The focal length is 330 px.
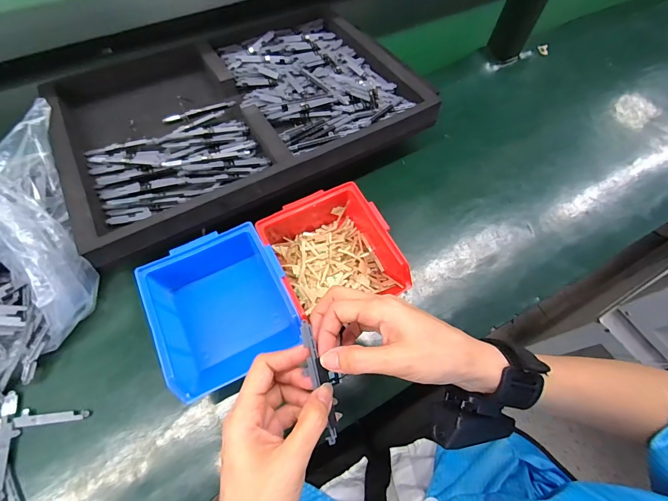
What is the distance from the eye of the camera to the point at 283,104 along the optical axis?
0.42 m

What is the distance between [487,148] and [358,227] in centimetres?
25.1

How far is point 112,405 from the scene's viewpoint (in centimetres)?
32.5

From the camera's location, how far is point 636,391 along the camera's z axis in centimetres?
26.1

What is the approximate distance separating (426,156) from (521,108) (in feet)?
0.63

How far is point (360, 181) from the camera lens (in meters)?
0.44

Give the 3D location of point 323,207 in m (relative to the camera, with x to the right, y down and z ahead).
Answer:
(-0.013, -0.053, 0.414)

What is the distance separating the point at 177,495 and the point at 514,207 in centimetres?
49.6

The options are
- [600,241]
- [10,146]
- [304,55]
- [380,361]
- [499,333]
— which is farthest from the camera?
[499,333]

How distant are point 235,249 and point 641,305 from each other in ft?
2.13

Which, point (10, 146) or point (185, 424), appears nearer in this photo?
point (185, 424)

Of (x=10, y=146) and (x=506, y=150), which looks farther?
(x=506, y=150)

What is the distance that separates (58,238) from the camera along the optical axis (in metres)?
0.33

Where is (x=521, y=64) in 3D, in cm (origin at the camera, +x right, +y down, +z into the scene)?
(32.0, -31.8, 56.4)

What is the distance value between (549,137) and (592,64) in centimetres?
21.3

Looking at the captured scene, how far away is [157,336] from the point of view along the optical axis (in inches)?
11.58

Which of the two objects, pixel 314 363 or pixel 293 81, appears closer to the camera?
pixel 314 363

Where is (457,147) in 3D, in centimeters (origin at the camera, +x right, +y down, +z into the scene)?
(18.5, -15.4, 49.2)

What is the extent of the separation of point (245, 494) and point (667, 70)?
90.0cm

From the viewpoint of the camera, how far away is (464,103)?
1.706 feet

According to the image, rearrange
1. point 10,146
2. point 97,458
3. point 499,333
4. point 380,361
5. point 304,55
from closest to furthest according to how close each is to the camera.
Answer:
point 380,361 < point 97,458 < point 10,146 < point 304,55 < point 499,333

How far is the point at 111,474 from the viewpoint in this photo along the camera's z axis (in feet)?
0.98

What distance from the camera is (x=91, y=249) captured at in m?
0.31
